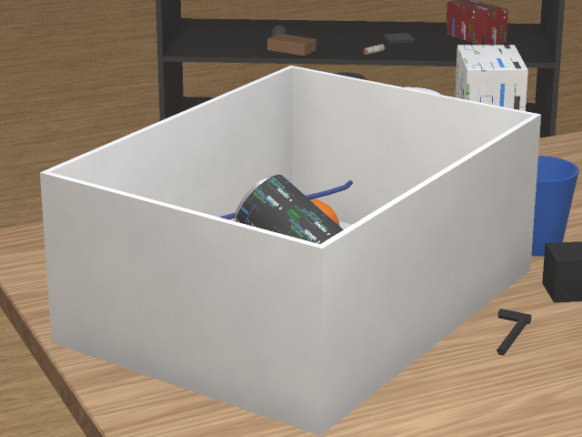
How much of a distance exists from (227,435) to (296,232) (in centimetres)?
23.7

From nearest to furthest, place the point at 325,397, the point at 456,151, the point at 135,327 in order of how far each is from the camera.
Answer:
the point at 325,397 → the point at 135,327 → the point at 456,151

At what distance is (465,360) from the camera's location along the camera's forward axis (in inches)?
53.75

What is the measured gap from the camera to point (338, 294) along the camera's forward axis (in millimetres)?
1215

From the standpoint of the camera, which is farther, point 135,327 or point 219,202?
point 219,202

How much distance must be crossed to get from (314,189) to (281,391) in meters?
0.454

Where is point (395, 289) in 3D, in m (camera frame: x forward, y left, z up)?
(1.298, -0.091, -0.061)

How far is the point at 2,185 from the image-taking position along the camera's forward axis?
361.9cm

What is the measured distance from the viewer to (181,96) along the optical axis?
3.560 meters

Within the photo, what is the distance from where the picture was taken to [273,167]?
5.386 ft

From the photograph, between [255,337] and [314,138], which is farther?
[314,138]

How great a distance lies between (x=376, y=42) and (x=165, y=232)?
212.7cm

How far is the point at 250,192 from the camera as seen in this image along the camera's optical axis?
4.664 ft

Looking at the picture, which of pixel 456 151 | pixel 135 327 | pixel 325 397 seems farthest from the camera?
pixel 456 151

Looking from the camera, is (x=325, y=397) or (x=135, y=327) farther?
(x=135, y=327)

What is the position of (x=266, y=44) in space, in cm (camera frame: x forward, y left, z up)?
(331.9, 5.4, 38.7)

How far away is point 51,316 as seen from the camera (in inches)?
54.51

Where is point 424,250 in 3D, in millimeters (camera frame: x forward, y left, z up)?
(1329, -119, -29)

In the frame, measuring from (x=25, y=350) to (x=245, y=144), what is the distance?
1.361 meters

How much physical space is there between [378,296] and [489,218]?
0.207m

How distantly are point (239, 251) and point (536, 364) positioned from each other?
0.315 m

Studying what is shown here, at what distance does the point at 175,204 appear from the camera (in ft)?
4.931

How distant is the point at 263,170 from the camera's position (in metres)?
1.626
